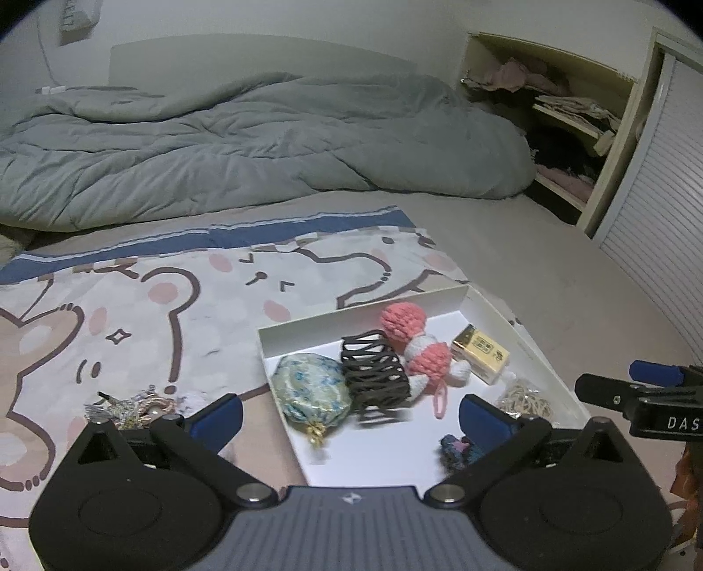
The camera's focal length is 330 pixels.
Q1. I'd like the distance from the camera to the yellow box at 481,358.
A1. ~0.400 m

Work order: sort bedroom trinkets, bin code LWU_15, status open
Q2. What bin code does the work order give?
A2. LWU_15

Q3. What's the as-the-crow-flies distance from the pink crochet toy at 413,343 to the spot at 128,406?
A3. ~0.314 m

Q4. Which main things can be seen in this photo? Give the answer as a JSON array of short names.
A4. ["grey duvet", "patterned bed sheet", "shallow white box", "pink and white crochet toy", "dark woven cylinder", "blue floral pouch", "small yellow and white box", "shelves with folded fabric", "black gripper"]

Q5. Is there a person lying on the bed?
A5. No, nobody is.

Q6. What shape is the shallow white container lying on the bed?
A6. Rectangular

